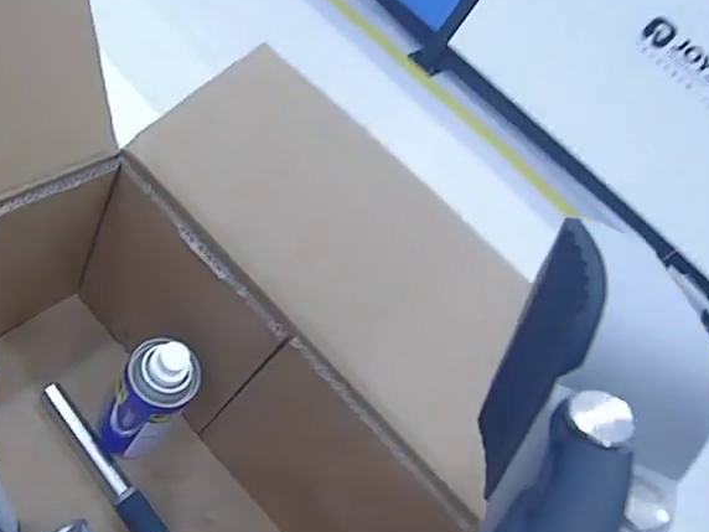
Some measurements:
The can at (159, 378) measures 3.6 cm across.
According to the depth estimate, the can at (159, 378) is 32.3 cm from the camera.
